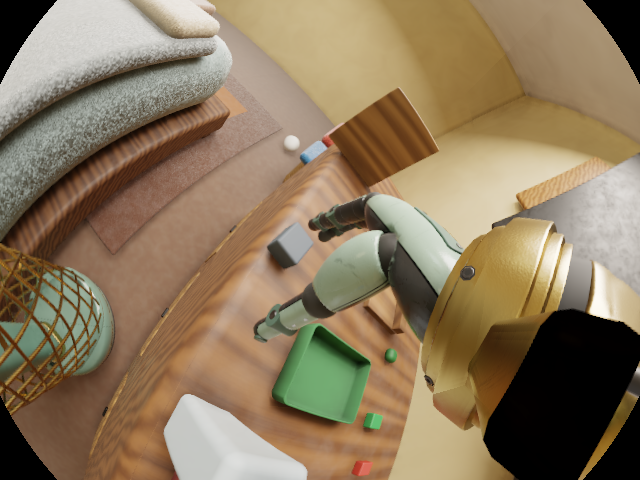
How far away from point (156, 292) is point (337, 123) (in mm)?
2817

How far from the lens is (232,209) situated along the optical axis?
1198 mm

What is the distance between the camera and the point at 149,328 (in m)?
0.673

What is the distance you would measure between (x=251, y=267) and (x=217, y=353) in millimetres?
111

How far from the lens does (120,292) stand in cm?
62.3

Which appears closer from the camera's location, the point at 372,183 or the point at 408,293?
the point at 408,293

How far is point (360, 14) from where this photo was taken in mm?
1500

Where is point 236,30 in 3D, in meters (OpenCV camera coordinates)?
(-1.204, -3.021, 1.858)

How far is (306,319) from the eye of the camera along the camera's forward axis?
97 millimetres

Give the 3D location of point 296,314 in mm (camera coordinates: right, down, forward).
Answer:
(-11, 35, 97)

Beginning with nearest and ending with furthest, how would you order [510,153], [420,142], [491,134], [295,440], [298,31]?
[295,440]
[420,142]
[510,153]
[491,134]
[298,31]

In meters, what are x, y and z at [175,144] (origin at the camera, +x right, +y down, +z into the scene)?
(-0.734, -0.485, 0.841)

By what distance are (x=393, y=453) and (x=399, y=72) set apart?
3081mm

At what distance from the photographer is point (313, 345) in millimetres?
267

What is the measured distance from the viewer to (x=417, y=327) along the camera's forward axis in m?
0.058

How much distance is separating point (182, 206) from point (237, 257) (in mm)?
937

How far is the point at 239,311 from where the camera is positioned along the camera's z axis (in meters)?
0.216

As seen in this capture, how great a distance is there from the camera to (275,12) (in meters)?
1.665

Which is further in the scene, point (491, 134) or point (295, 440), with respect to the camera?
point (491, 134)

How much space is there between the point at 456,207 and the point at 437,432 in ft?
4.148

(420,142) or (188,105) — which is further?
(188,105)

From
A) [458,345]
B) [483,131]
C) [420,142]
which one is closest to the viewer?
[458,345]

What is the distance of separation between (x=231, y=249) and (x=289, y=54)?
3.043 metres
